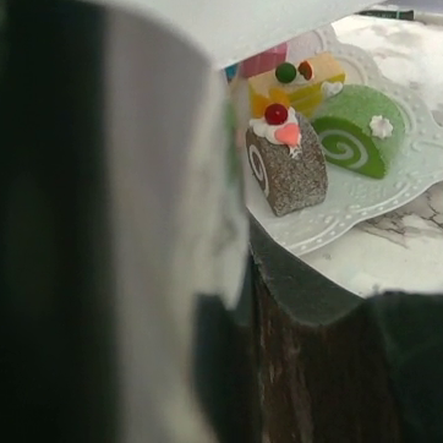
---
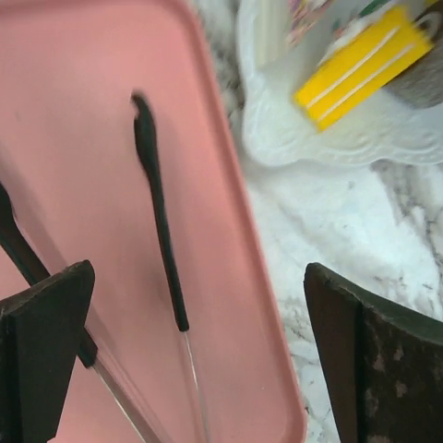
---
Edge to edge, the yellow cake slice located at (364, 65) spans 3.1 cm.
